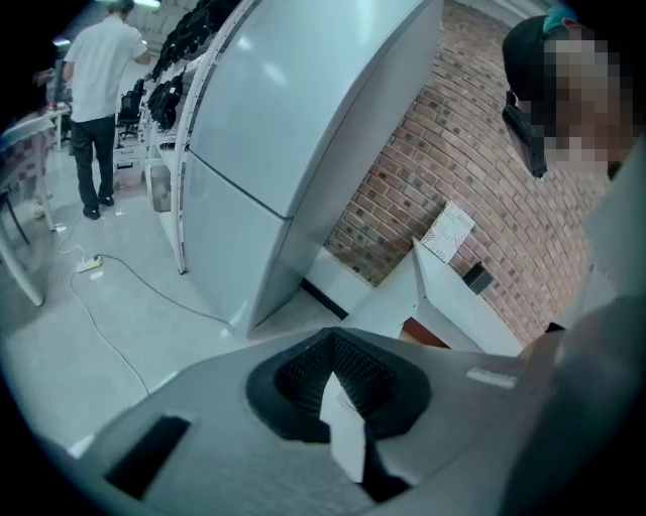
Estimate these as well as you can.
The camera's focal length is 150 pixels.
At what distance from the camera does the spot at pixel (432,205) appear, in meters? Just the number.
0.670
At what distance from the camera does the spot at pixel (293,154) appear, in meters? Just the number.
0.245
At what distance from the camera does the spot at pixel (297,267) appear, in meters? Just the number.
0.674
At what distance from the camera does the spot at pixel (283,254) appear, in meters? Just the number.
0.417
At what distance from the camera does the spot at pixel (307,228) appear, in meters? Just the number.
0.470
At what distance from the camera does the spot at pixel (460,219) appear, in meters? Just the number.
0.590
